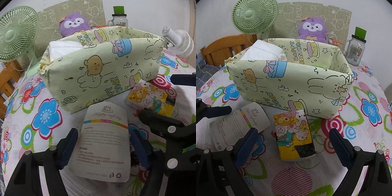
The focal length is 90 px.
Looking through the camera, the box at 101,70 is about 10.9 cm away.
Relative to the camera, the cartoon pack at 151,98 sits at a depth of 12.5 cm.
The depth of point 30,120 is 17.3 cm.
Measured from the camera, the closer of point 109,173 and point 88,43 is point 109,173.
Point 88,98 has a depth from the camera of 13.9 cm.
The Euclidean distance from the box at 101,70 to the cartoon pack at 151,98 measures 8.4 cm.
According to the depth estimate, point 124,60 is 11.2 cm from the camera.
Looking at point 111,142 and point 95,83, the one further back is point 95,83.
